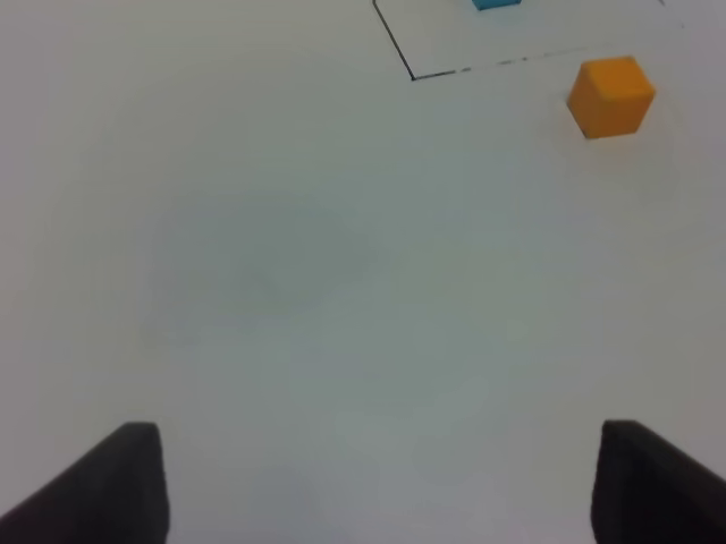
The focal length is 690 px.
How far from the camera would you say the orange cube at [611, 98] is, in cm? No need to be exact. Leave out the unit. 47
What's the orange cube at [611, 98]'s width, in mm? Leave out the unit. 61
